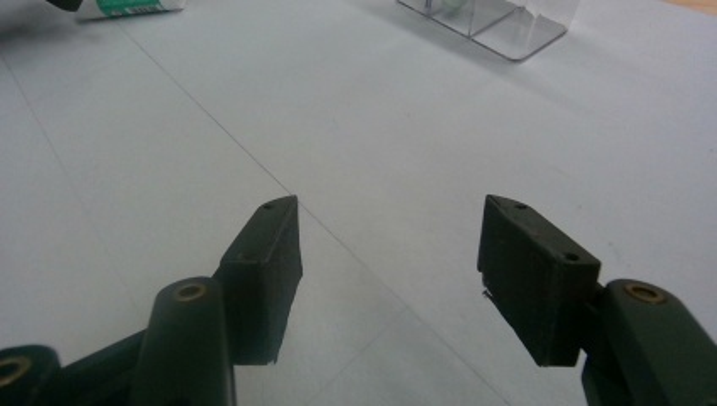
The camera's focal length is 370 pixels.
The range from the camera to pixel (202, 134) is 9.4 inches.
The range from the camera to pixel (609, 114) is 8.4 inches.
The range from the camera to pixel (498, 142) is 8.2 inches.
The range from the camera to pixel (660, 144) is 7.8 inches.
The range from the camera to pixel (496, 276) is 3.6 inches.
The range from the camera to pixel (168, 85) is 10.7 inches.
